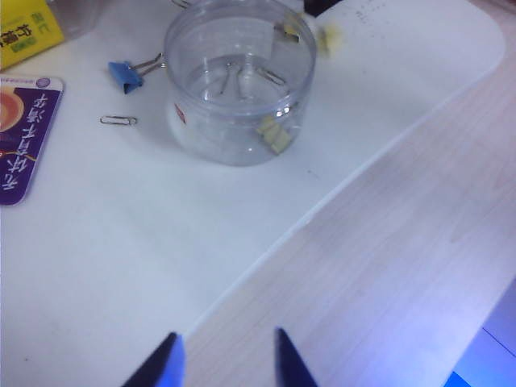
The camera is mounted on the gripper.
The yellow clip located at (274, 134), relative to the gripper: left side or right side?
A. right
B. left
A
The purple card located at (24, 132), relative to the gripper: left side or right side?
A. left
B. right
A
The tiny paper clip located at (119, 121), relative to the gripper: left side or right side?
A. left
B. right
A
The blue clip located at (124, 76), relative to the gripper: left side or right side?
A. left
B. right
A
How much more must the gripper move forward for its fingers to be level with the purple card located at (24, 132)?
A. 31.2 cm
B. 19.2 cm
B
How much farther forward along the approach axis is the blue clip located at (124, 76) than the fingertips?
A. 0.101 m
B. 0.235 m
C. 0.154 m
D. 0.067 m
B
